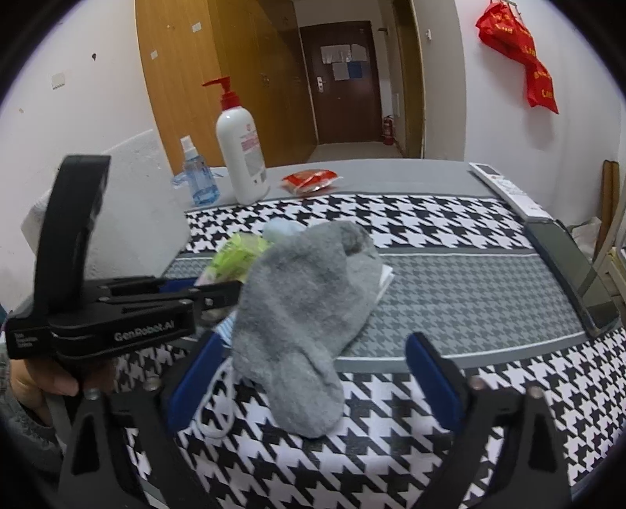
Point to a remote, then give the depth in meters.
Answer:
(505,188), 0.254 meters

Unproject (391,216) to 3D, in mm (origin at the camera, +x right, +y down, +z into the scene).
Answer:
(90, -58, 263)

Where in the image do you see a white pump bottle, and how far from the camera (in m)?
(243, 157), 0.297 m

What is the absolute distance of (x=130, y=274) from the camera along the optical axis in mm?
199

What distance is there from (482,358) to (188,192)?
571 mm

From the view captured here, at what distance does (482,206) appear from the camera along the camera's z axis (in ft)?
0.844

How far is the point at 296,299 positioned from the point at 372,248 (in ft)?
0.296

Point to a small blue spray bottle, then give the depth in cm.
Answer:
(198, 176), 35.7 cm

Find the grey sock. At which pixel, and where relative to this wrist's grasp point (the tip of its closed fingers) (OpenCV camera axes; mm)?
(301,313), offset (-8, -9, 7)

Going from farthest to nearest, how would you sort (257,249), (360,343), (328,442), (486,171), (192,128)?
1. (192,128)
2. (486,171)
3. (257,249)
4. (360,343)
5. (328,442)

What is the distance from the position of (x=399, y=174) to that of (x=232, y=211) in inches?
10.68

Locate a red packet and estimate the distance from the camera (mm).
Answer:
[309, 180], 321 mm

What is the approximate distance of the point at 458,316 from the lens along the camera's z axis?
152 mm

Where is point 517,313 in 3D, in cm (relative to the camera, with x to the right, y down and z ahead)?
(16.5, 3.8, 13.9)

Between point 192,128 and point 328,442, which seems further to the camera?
point 192,128

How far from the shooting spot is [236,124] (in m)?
0.268

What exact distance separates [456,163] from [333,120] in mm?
3466

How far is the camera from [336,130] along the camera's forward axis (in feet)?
10.778

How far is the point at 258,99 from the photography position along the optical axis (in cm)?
143.9

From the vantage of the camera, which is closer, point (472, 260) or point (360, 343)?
point (360, 343)

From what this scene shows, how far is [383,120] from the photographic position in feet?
9.761

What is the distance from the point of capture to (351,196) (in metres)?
0.311
